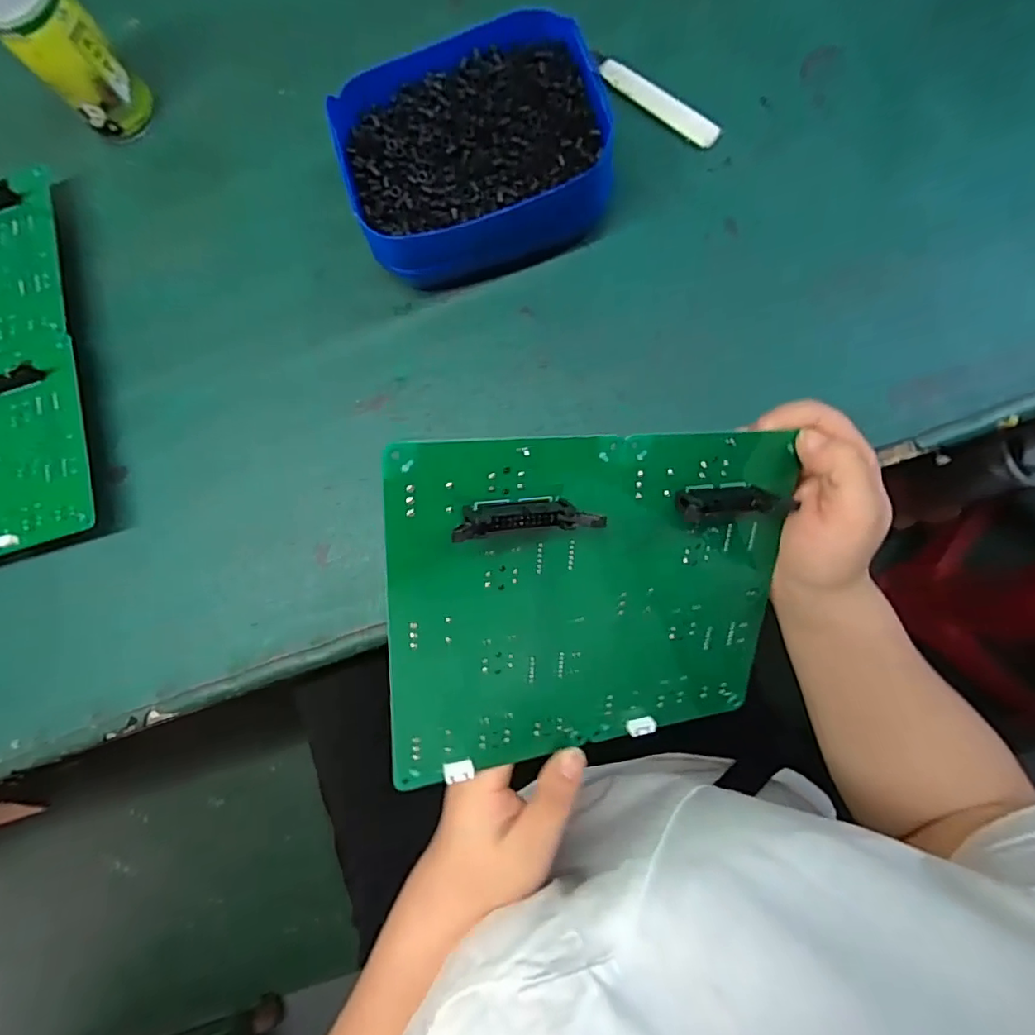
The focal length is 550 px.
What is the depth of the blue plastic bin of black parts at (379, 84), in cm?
43.0
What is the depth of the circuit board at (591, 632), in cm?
25.5
